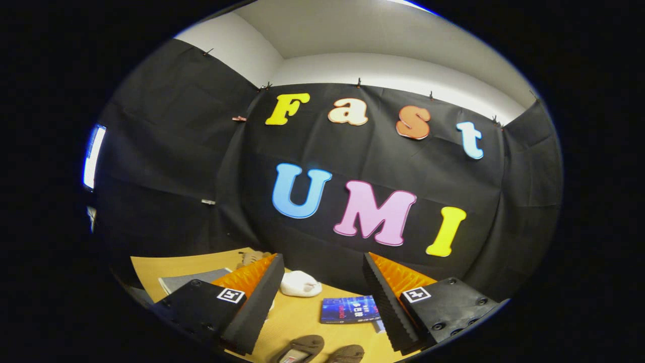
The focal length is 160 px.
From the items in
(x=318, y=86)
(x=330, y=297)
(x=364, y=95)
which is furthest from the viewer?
(x=318, y=86)

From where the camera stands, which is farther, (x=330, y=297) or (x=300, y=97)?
(x=300, y=97)

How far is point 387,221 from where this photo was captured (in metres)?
0.767

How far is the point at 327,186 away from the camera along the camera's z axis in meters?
0.877

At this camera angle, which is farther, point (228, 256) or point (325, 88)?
point (325, 88)

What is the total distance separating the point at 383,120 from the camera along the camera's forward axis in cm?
84.6

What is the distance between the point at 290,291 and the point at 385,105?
121.7cm

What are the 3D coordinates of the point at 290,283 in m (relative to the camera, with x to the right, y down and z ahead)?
(-0.140, 0.425, 0.530)

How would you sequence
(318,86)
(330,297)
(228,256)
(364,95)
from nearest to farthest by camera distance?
1. (330,297)
2. (228,256)
3. (364,95)
4. (318,86)

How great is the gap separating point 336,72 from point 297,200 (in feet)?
4.150

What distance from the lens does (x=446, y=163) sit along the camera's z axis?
71.9 centimetres

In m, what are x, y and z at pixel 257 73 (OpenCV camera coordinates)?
(-0.689, -1.316, 1.150)

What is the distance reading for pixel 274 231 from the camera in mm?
925

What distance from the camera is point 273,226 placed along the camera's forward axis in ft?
3.059

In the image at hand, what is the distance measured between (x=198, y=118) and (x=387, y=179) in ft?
4.285

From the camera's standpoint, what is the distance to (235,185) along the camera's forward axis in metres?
1.063

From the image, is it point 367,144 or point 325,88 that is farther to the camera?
point 325,88

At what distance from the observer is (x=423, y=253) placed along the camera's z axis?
689mm

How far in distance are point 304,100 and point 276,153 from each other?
49.9 centimetres

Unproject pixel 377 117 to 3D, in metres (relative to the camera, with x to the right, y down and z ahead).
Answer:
(0.299, -0.473, 0.857)

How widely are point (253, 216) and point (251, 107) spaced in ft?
3.469

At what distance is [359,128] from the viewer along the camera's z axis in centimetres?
88.0

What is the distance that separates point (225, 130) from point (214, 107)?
0.814 ft
